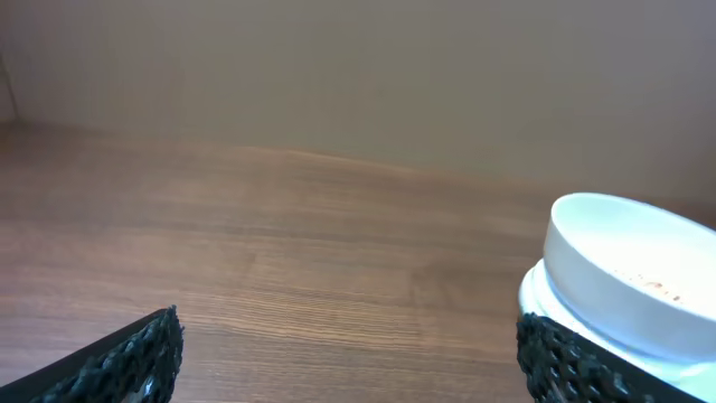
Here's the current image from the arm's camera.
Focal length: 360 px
**Question:** What's the fingertip-to-target distance if the target is the bowl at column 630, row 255? Answer in m. Leave out the unit.
**Answer:** 0.389

